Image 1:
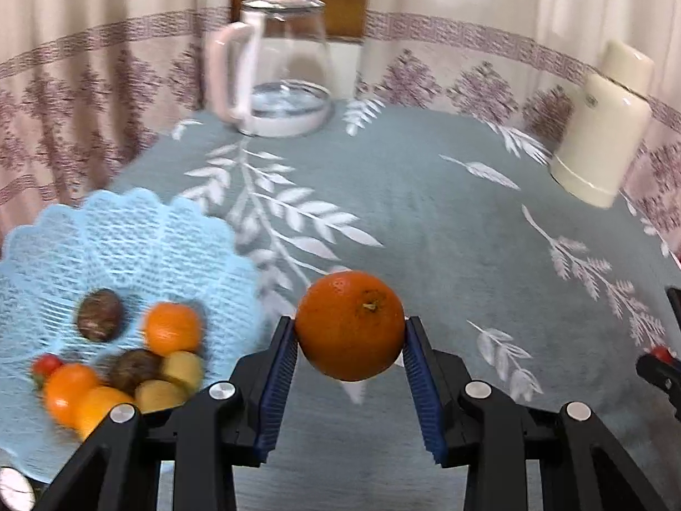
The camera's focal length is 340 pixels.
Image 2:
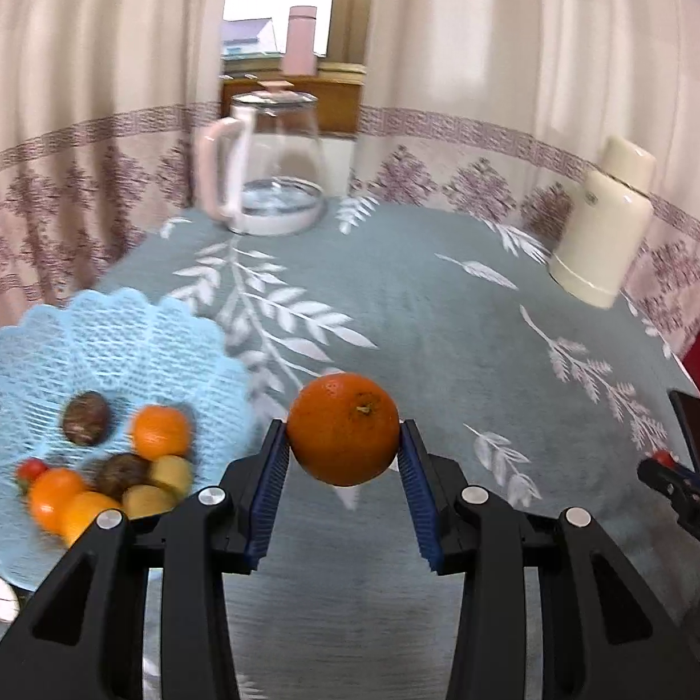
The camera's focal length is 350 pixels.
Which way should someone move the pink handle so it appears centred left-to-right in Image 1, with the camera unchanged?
right
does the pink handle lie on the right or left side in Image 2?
left
